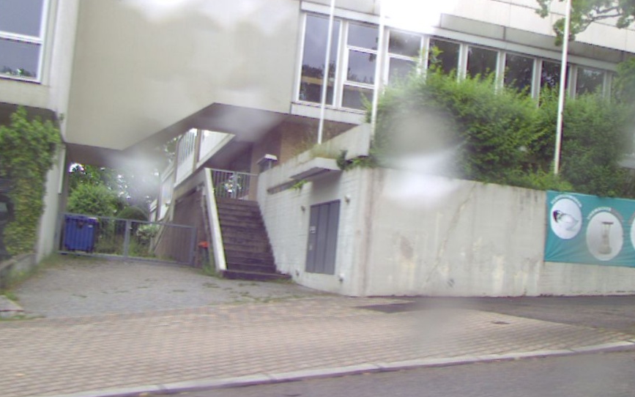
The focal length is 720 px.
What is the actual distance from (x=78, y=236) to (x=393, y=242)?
13.6 m

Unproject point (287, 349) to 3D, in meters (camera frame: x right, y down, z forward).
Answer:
(-0.32, 1.56, 7.69)

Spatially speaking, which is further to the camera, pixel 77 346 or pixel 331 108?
pixel 331 108

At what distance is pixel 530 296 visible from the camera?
14451 mm

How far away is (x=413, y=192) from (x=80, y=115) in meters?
12.0

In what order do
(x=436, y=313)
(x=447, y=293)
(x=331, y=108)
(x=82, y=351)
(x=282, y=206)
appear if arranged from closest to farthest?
(x=82, y=351), (x=436, y=313), (x=447, y=293), (x=282, y=206), (x=331, y=108)

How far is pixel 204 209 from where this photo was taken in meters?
21.6

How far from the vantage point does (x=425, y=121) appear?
1463 cm

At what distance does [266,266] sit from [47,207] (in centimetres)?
614

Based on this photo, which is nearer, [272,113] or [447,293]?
[447,293]

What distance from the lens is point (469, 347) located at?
27.2 feet

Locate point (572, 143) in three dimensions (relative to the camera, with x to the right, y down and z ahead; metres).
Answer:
(5.53, -1.15, 15.93)

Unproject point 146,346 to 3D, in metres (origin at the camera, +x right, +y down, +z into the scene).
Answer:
(-1.87, 1.55, 7.75)

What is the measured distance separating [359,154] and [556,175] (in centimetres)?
467

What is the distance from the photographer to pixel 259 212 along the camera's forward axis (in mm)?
22064

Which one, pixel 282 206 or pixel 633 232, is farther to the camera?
pixel 282 206

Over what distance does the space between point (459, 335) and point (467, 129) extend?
6777mm

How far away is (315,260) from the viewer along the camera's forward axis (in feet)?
52.9

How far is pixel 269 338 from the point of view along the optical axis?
27.4 ft

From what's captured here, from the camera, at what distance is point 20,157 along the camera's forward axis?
16.2 m

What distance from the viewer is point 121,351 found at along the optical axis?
7.41m

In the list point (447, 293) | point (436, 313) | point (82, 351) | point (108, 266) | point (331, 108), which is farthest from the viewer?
point (331, 108)

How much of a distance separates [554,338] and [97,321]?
5.82 m
